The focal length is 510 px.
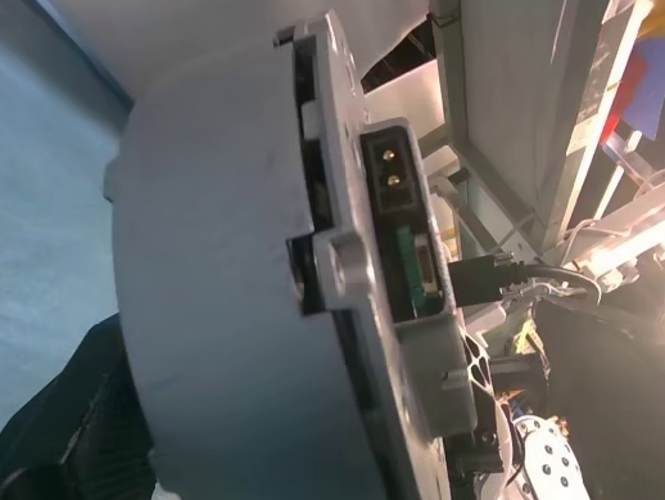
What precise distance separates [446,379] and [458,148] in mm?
876

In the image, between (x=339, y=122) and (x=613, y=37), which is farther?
(x=613, y=37)

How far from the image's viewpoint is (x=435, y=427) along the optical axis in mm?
75

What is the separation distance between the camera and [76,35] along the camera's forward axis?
539mm

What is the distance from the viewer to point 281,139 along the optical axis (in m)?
0.065

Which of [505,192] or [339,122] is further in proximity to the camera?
[505,192]

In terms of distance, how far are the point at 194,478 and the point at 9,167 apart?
0.276m

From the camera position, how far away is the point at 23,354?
20.0 cm

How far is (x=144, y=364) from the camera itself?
62mm

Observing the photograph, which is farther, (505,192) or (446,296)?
(505,192)

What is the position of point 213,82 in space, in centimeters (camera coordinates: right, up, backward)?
(-1.7, 2.4, -7.3)

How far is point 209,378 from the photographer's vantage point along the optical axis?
61mm

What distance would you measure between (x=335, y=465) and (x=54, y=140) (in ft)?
1.206

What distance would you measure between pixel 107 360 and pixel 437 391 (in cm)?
4.8

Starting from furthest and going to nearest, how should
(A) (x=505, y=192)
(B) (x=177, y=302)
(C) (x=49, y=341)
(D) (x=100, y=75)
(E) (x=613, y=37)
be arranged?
(A) (x=505, y=192) > (D) (x=100, y=75) > (E) (x=613, y=37) > (C) (x=49, y=341) > (B) (x=177, y=302)

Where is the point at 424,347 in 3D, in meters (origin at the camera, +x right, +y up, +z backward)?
(0.013, -0.014, -0.074)

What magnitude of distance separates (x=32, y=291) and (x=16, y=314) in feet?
0.073

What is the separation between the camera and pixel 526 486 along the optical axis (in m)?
0.257

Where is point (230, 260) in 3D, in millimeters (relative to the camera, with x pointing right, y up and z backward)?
(-13, -1, -62)

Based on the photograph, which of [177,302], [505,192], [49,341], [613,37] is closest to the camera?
[177,302]

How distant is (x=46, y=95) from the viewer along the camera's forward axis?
0.390m

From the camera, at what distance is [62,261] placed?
268mm

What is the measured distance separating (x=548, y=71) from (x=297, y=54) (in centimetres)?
56.9
